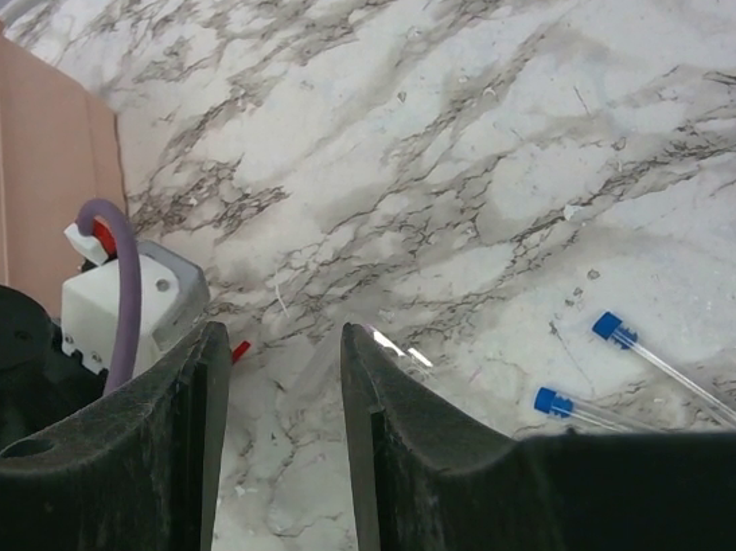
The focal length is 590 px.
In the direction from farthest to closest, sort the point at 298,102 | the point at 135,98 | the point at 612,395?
the point at 135,98 → the point at 298,102 → the point at 612,395

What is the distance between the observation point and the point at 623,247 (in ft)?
1.050

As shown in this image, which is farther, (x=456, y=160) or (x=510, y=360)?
(x=456, y=160)

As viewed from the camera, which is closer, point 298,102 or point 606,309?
point 606,309

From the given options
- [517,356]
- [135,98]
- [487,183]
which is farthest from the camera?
[135,98]

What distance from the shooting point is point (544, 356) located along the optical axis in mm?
328

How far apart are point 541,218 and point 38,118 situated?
14.08 inches

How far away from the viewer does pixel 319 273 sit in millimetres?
397

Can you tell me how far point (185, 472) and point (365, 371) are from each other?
0.118ft

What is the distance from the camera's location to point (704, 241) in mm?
305

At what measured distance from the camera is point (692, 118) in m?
0.316

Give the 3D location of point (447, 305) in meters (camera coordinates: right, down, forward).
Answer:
(0.046, 0.018, 0.355)

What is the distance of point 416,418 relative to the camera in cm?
8.6

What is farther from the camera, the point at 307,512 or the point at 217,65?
the point at 217,65

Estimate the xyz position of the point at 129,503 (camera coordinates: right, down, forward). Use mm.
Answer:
(-28, 27, 67)

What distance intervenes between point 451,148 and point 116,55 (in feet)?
1.174

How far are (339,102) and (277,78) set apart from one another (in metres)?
0.063

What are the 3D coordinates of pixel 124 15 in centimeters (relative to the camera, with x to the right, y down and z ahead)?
(-23.5, -25.2, 53.4)

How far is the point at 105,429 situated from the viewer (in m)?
0.078

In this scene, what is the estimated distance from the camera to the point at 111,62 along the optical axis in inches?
20.91

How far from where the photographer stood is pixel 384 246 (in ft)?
1.244

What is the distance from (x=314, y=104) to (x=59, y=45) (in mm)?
344

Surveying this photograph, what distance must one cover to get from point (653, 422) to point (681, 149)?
139mm
